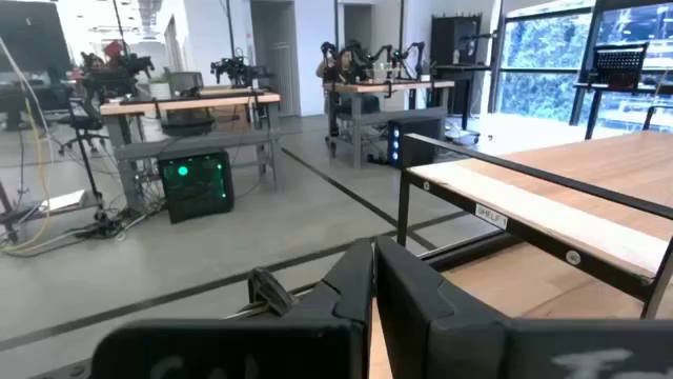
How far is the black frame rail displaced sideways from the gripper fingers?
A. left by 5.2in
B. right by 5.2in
B
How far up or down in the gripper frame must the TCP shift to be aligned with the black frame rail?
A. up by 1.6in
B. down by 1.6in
B
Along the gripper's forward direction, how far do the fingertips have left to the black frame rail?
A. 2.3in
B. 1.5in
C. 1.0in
B
